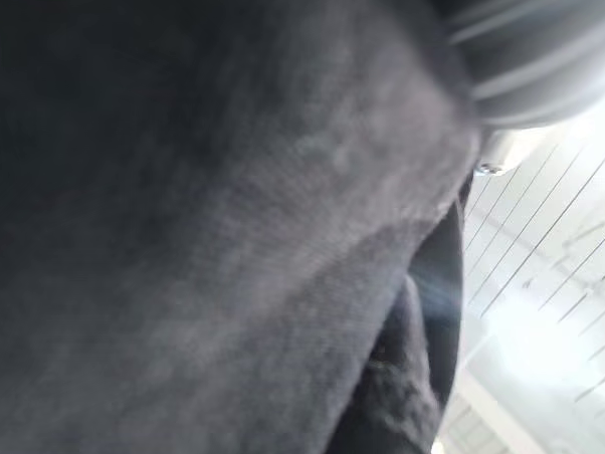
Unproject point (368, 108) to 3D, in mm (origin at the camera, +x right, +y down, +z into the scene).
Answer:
(14, -25, 65)

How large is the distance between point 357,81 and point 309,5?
0.016 meters

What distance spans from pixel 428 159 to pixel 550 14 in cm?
4.0

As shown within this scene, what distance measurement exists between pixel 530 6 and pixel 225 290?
9.1 cm

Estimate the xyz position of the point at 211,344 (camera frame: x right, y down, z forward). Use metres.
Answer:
(-0.018, 0.024, 0.061)

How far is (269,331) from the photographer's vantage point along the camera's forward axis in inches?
2.68

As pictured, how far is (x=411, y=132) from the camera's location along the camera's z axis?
0.073 meters

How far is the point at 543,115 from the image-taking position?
92mm

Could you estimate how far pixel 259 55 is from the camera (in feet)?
0.184

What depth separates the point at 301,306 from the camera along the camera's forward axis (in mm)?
71

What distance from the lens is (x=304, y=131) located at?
6.3cm

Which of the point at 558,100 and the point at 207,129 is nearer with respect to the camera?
the point at 207,129

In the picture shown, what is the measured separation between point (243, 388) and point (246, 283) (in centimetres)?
2.4

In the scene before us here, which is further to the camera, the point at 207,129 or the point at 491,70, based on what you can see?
the point at 491,70

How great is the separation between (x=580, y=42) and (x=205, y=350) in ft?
0.369

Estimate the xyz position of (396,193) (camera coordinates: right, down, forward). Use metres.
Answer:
(0.024, -0.009, 0.077)

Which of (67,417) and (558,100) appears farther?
(558,100)

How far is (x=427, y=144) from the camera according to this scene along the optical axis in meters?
0.078

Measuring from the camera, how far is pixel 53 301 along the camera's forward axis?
0.049m

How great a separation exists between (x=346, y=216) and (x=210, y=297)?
3.5cm

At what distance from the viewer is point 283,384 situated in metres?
0.070
